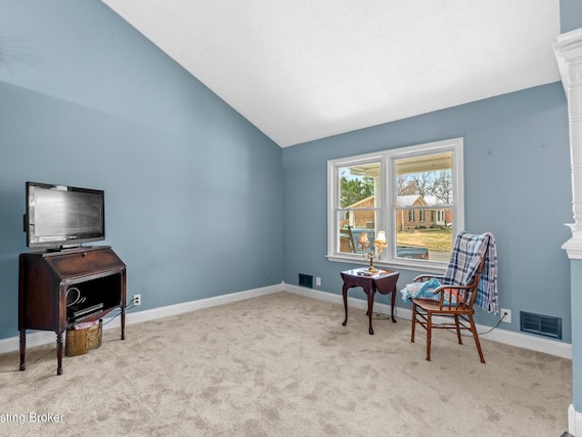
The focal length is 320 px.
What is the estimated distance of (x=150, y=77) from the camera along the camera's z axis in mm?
3692

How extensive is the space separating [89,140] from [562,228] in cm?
455

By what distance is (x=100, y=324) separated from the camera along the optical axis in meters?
2.81

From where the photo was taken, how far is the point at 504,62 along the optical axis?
285 cm

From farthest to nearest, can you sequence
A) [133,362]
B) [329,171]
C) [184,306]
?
1. [329,171]
2. [184,306]
3. [133,362]

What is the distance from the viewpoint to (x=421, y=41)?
9.36 ft

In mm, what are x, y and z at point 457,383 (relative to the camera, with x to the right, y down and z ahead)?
(1179, 1170, 2313)

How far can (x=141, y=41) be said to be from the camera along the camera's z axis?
11.9ft

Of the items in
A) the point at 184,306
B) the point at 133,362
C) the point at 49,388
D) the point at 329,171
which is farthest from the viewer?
the point at 329,171

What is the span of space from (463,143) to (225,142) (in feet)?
9.70

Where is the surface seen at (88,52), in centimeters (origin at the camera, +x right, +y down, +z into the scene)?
(-212, -173, 321)

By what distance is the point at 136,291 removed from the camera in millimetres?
3510

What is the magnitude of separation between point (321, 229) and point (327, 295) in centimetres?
95

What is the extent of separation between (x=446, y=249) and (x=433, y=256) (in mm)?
168

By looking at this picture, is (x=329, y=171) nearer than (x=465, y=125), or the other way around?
(x=465, y=125)

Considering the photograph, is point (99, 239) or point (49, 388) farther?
point (99, 239)

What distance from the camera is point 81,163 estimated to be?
10.3 ft

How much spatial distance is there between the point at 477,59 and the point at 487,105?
1.86 feet

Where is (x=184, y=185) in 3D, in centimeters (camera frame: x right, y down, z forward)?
(-136, -42, 398)

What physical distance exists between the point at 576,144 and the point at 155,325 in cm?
378

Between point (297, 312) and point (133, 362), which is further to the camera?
point (297, 312)

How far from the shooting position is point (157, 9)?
10.8 feet

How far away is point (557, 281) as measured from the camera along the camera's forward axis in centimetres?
288
